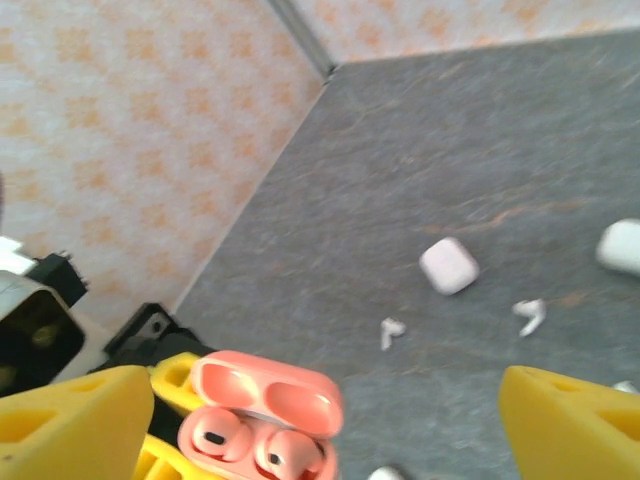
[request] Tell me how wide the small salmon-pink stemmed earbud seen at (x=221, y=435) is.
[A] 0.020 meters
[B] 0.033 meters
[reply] A
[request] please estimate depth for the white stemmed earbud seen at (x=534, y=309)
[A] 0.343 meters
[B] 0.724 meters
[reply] A
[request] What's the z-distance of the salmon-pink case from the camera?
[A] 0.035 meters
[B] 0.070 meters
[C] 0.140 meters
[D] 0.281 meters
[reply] C
